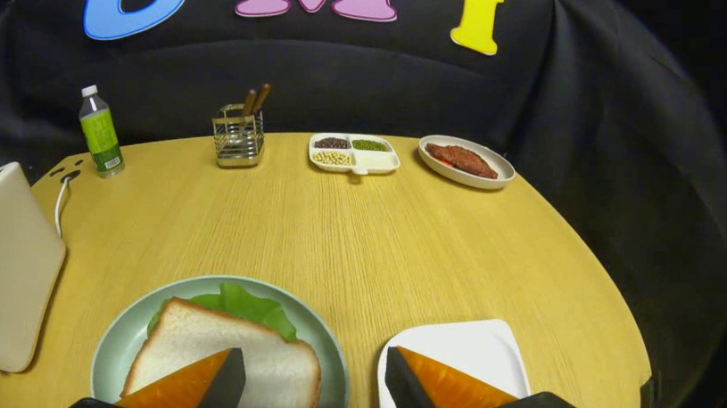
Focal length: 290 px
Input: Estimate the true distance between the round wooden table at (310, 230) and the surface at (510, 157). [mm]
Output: 768
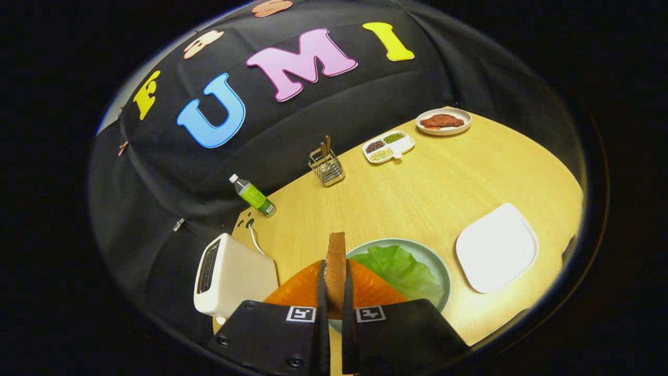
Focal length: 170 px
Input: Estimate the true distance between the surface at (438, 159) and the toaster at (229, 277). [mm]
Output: 529
